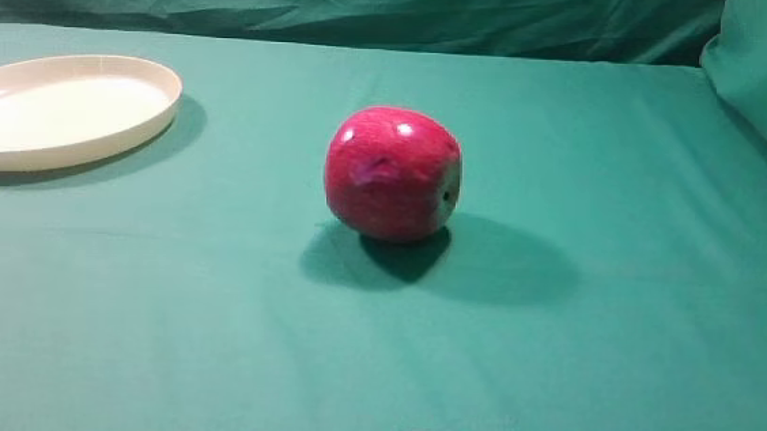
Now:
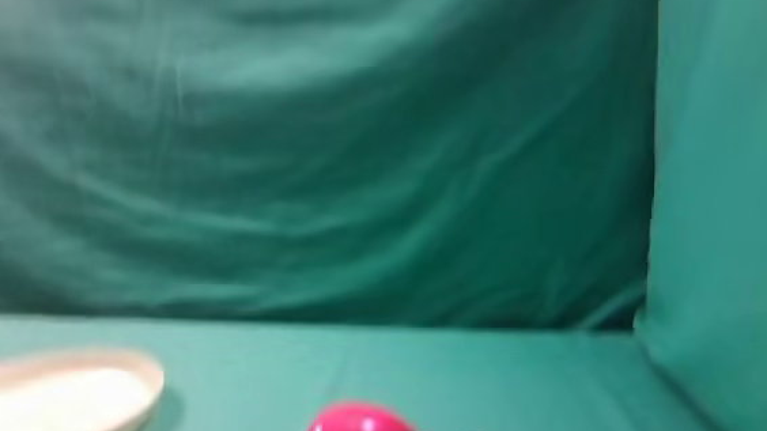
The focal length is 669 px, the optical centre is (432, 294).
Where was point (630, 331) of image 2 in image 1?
[696, 64]
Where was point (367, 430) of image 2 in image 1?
[404, 133]
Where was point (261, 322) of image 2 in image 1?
[283, 40]
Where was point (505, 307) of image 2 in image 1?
[556, 33]
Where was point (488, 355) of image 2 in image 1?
[534, 83]
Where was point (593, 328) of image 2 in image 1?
[655, 60]
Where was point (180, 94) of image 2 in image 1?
out of view
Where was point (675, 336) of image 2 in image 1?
[751, 63]
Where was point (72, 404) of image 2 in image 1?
[86, 108]
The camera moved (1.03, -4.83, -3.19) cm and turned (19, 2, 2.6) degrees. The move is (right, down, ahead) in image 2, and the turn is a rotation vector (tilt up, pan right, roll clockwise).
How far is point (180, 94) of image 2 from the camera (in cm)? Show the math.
In image 1: out of view, so can't triangulate
Depth by eye ≈ 71.1 cm
